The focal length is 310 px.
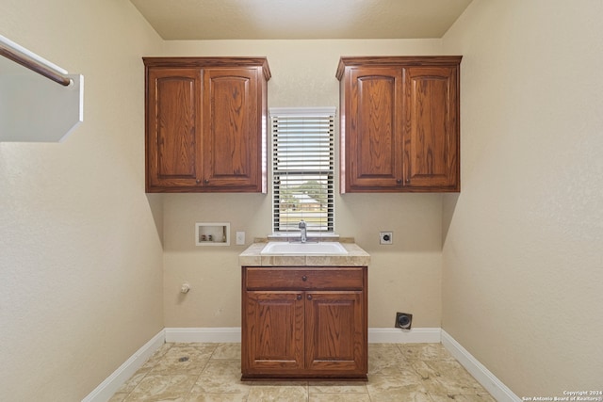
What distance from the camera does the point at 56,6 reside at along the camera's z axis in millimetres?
1592

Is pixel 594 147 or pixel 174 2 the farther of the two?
pixel 174 2

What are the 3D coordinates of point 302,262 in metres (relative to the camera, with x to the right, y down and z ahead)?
(0.01, 0.42, 2.14)

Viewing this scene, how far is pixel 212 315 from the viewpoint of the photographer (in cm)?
284

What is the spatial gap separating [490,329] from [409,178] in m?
1.17

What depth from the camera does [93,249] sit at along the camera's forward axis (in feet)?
6.17

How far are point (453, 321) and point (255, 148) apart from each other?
7.07 feet

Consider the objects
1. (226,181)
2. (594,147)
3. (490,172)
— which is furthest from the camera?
(226,181)

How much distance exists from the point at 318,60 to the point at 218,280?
2187 mm

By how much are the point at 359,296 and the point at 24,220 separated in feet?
6.21

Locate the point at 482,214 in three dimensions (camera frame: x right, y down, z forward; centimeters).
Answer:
(126, 9, 216)

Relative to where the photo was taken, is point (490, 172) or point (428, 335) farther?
point (428, 335)

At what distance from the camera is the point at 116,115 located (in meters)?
2.11

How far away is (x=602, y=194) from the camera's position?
1.31m

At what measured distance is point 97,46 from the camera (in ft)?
6.28

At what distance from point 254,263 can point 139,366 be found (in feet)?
4.11

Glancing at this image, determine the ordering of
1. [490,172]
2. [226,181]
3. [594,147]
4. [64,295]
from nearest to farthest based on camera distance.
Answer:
1. [594,147]
2. [64,295]
3. [490,172]
4. [226,181]

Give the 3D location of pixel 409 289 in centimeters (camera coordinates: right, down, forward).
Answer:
(98, 80, 283)

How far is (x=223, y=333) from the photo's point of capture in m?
2.82

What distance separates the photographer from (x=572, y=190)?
145 cm

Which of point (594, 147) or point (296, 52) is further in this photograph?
point (296, 52)

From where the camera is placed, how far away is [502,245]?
1.95m

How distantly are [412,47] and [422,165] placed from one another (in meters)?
1.16
